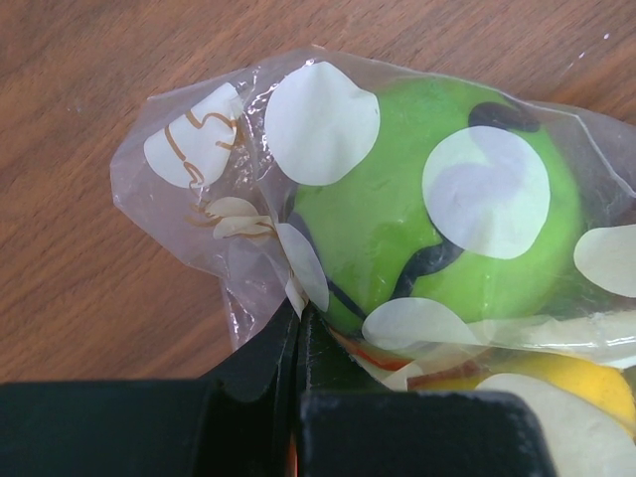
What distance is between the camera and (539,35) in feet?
0.456

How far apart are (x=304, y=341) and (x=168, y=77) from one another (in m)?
0.110

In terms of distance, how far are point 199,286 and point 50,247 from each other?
0.065 meters

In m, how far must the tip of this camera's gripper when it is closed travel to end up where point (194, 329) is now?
0.065

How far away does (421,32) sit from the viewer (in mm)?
138

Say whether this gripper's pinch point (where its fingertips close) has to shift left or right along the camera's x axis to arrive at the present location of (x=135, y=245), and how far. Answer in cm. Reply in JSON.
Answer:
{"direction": "left", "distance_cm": 7.3}

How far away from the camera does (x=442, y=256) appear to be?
8.6 cm

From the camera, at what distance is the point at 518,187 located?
83 millimetres

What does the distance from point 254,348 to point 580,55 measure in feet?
0.505

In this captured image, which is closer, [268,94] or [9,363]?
[268,94]

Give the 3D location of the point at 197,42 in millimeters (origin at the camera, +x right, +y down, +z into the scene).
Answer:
(-46, -72, 138)

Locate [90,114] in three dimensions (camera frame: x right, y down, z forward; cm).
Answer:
(-8.9, -4.8, 14.6)

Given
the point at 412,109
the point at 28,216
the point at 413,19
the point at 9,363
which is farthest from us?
the point at 9,363

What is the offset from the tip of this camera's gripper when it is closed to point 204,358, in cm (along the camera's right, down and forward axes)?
(-5.0, 3.2, 3.9)

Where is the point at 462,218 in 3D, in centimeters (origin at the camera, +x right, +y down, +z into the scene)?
(3.0, -0.5, 8.3)

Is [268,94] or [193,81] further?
[193,81]

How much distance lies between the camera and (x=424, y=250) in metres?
0.086

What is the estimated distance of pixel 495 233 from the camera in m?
0.084

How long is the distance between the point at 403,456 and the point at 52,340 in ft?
0.678

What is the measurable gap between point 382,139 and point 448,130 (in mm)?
15

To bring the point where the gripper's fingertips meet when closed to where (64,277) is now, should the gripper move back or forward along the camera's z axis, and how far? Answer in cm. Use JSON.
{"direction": "forward", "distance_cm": 2.2}

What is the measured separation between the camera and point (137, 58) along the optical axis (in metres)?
0.139

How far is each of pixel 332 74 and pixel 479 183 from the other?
41 mm

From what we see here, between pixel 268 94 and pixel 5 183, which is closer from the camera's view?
pixel 268 94

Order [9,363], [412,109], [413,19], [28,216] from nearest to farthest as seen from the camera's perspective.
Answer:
[412,109], [413,19], [28,216], [9,363]

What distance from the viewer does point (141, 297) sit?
0.175 metres

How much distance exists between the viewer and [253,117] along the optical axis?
0.092 m
